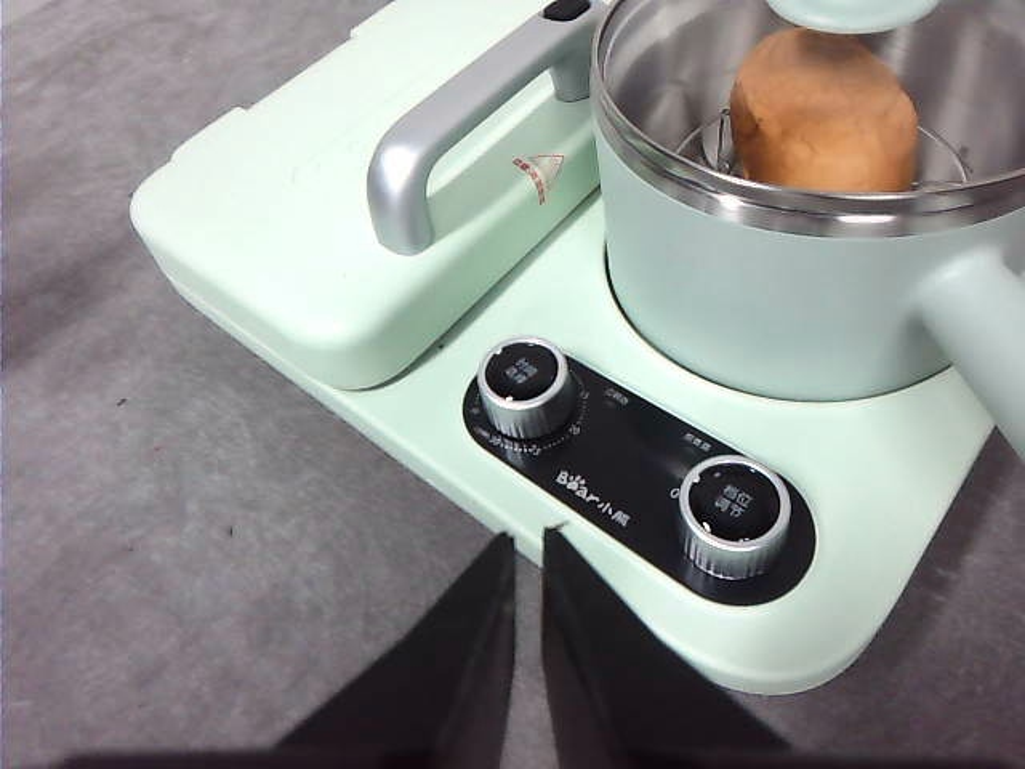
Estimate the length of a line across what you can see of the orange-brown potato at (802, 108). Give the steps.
Real size ≈ 5.6 cm
Opposite edges: (731, 104), (917, 116)
Apparent size = sqrt((917 - 731)^2 + (116 - 104)^2) = 186 px
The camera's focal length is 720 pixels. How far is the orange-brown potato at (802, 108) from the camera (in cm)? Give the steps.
Distance from the camera = focal length * real size / apparent size = 720 * 5.6 / 186 = 21.7 cm
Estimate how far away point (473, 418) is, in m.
0.274
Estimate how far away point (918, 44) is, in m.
0.267
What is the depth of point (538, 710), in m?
0.264
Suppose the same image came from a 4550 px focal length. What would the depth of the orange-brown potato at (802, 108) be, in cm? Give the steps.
Distance from the camera = focal length * real size / apparent size = 4550 * 5.6 / 186 = 137.0 cm
